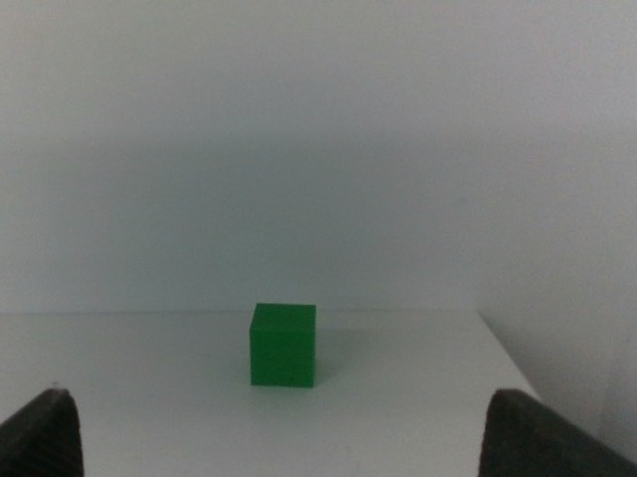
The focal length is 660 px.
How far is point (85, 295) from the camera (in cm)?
66.2
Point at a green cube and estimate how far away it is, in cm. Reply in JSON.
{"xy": [284, 321], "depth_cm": 53.9}
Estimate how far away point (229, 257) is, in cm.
65.2
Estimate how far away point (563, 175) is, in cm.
62.6
